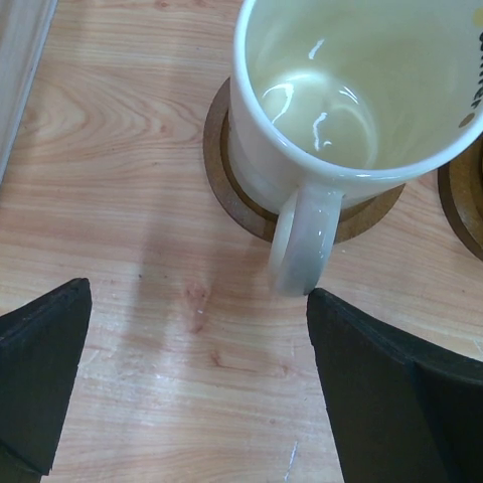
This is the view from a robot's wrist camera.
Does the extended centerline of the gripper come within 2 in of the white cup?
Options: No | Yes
No

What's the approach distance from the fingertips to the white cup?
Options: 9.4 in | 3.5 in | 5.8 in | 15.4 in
3.5 in

